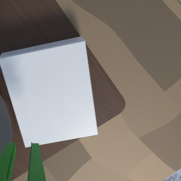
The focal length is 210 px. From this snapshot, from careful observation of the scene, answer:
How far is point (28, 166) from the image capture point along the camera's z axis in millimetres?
235

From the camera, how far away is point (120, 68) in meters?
0.210

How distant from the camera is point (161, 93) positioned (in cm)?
23.0

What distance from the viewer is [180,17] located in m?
0.203

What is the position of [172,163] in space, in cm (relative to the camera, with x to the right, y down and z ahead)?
(9.2, 8.5, 27.1)

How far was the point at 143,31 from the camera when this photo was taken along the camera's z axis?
20.1cm

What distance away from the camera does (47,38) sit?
185 millimetres

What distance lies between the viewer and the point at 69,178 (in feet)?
0.831

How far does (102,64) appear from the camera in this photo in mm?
205

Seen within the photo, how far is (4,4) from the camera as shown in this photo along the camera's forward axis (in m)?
0.166

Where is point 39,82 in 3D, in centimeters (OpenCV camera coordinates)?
(-4.4, -0.7, 17.8)
